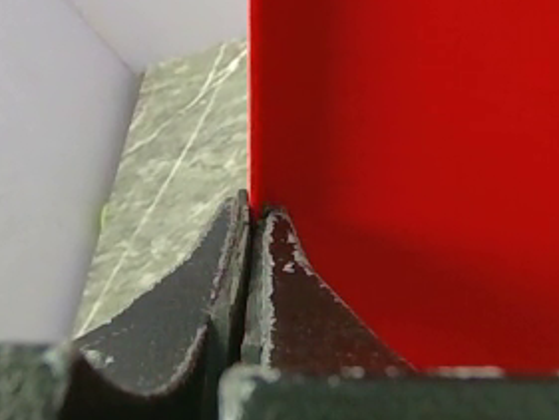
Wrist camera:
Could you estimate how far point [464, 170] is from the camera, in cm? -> ~15.7 centimeters
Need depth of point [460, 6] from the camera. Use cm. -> ~14.3 centimeters
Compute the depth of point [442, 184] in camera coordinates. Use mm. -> ~157 millimeters
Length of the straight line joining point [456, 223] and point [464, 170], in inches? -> ~0.5 inches
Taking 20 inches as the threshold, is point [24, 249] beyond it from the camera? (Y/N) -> Y
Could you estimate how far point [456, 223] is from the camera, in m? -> ~0.162 meters
